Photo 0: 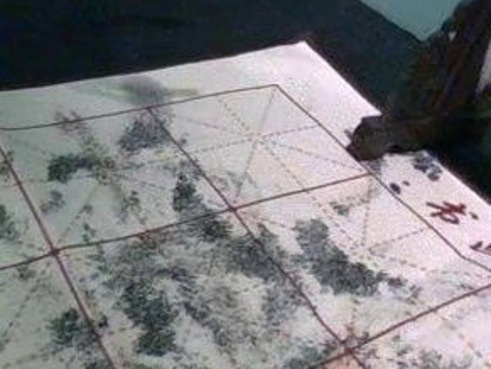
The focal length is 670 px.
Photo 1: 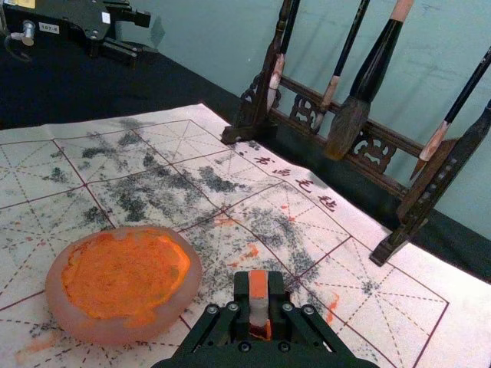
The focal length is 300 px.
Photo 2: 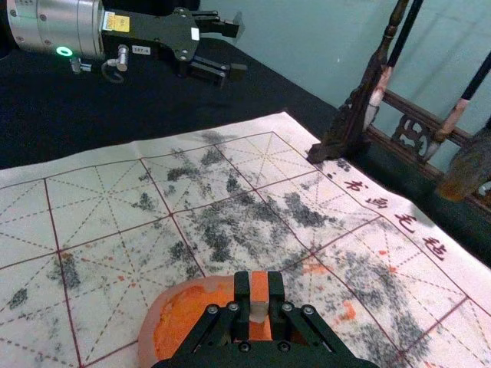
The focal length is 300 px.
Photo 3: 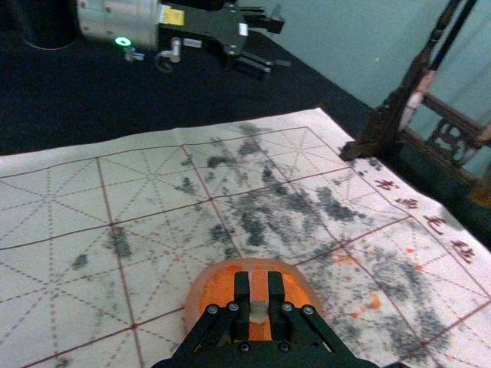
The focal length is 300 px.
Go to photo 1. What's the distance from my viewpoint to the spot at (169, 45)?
About 0.737 metres
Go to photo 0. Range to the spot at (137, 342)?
About 0.273 metres
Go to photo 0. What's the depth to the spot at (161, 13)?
About 0.508 metres
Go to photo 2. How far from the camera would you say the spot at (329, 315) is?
About 0.233 metres
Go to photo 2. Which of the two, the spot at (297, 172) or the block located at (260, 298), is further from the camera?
The spot at (297, 172)
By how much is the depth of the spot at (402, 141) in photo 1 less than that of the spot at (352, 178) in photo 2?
0.084 metres
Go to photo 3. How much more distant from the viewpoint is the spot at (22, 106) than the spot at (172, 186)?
About 0.070 metres
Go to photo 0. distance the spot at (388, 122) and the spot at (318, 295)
About 0.134 metres
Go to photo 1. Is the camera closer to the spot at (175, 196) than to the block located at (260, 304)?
No
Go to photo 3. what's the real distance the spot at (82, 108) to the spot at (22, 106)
About 0.074 metres
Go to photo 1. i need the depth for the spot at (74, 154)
About 0.338 metres
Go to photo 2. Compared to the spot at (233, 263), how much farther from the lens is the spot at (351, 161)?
About 0.145 metres
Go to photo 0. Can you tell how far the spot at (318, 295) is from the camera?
About 0.316 metres
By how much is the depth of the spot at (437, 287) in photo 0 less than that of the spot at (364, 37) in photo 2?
0.131 metres
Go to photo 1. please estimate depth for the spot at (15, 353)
About 0.173 metres
